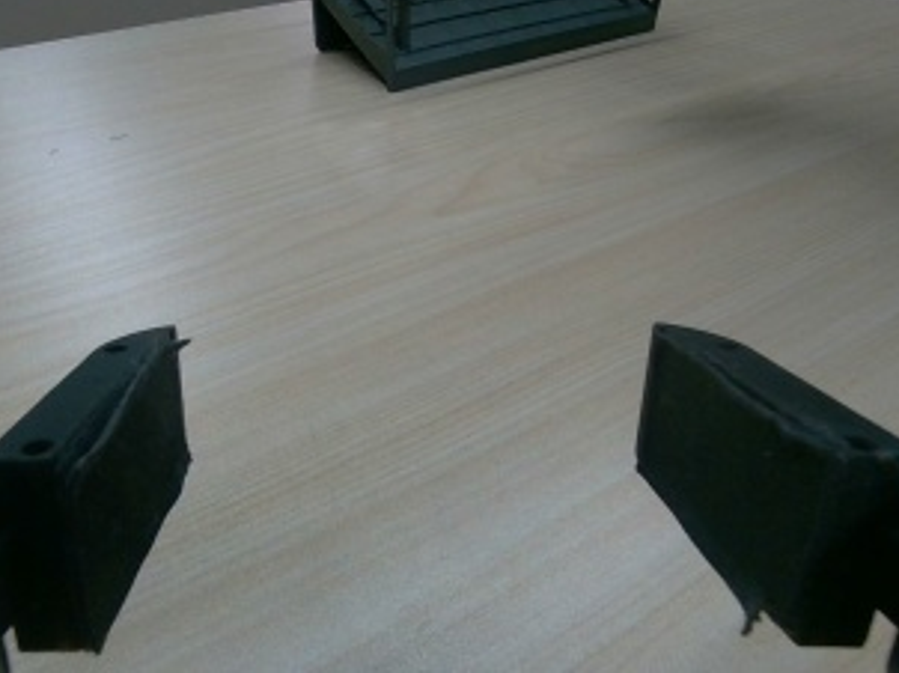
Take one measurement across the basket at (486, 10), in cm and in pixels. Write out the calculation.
True span ≈ 26.2 cm
Opposite edges: (314, 25), (653, 25)
Span in pixels = 653 - 314 = 339 px
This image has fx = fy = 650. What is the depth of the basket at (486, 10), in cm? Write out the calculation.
Distance = focal length × true span / span in pixels = 650 × 26.2 / 339 = 50.2 cm
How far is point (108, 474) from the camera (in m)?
0.07
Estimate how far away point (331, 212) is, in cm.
29.5
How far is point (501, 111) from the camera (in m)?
0.38
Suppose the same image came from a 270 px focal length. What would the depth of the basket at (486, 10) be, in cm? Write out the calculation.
Distance = focal length × true span / span in pixels = 270 × 26.2 / 339 = 20.9 cm
